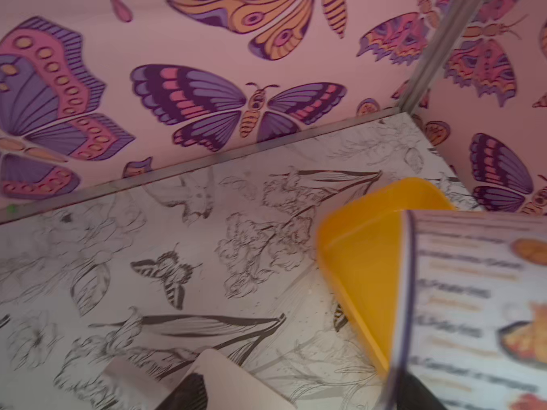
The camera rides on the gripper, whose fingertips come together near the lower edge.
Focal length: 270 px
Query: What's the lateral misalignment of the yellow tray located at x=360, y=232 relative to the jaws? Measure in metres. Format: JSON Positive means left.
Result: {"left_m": -0.100}
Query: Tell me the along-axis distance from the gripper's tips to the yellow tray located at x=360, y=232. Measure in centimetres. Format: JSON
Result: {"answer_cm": 36.1}
